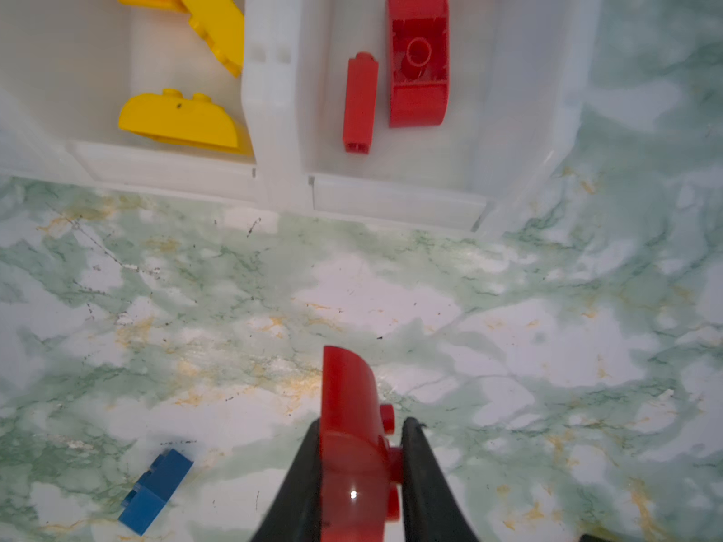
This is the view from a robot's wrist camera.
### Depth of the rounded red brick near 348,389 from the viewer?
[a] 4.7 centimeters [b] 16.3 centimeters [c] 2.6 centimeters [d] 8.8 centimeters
[d]

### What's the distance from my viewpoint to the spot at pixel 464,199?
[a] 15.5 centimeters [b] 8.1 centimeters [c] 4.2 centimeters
[a]

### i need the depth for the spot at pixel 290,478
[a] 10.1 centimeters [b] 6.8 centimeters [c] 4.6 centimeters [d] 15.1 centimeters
[b]

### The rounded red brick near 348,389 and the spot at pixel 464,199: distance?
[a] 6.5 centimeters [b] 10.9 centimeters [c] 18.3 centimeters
[b]

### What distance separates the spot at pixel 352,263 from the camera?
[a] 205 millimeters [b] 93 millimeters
[a]

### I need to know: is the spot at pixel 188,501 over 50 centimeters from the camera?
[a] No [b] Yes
[a]

